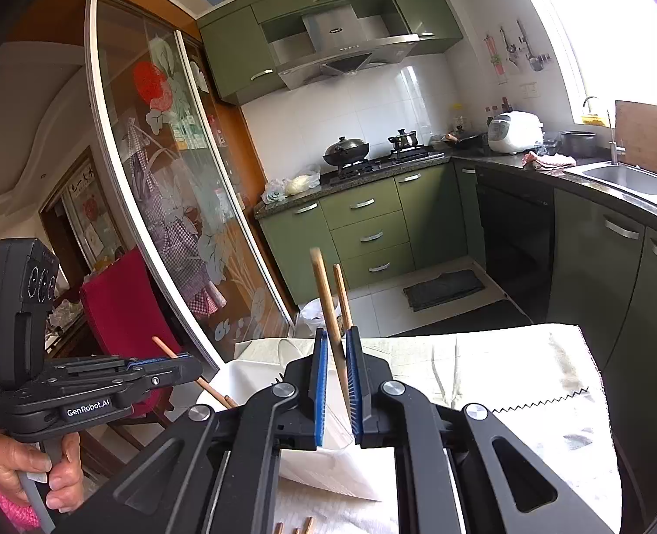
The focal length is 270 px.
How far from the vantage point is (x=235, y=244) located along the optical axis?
1336 millimetres

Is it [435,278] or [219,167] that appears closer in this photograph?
[219,167]

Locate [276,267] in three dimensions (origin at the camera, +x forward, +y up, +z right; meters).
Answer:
(1.818, -0.005, -0.352)

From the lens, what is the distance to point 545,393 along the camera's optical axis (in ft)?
0.693

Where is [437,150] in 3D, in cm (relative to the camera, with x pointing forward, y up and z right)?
(163.4, 81.3, 75.3)

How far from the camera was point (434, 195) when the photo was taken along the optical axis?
153.2 centimetres

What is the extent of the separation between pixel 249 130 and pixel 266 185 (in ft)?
1.803

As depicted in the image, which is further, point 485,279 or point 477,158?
point 485,279

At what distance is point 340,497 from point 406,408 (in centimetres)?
24.3

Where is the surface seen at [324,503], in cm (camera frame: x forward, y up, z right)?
(20.2, -24.9, -0.6)

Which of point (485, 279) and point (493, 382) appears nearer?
point (493, 382)

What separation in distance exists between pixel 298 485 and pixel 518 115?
5.195ft

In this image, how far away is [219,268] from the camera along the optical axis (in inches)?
43.57

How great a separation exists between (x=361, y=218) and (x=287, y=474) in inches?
59.67

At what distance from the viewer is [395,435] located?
64mm

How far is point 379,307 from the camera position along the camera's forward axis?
1.716m

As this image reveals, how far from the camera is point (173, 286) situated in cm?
75.3

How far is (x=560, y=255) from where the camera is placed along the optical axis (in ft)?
2.266

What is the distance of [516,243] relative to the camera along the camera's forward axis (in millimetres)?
1004

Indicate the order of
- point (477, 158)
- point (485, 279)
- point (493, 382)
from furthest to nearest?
point (485, 279) → point (477, 158) → point (493, 382)

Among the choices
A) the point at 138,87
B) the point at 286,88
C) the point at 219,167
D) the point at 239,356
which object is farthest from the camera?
the point at 286,88

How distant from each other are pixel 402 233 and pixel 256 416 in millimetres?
1684

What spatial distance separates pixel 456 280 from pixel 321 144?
1.398 meters
